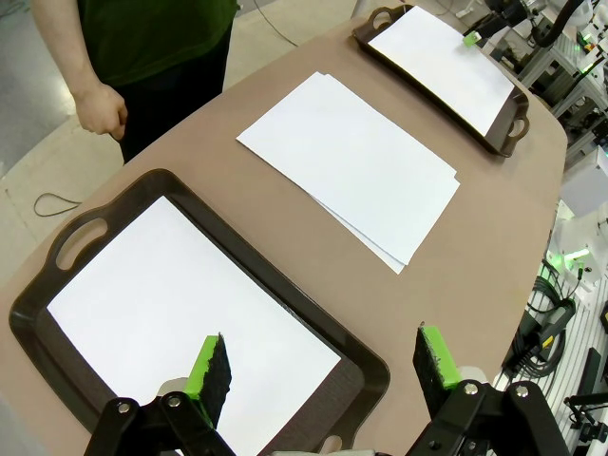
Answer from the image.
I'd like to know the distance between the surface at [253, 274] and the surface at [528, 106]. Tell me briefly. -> 0.72 metres
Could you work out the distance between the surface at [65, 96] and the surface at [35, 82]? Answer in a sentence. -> I'd say 0.31 metres.
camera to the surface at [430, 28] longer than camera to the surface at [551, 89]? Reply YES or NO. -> NO
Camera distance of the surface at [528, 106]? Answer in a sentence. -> I'd estimate 0.64 metres.
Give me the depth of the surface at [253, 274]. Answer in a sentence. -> It's 0.40 metres away.
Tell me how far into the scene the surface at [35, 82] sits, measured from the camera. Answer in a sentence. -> It's roughly 1.42 metres from the lens.
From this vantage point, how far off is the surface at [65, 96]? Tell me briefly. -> Depth: 1.44 metres.
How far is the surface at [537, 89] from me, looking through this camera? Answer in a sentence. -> That's 1.87 metres.
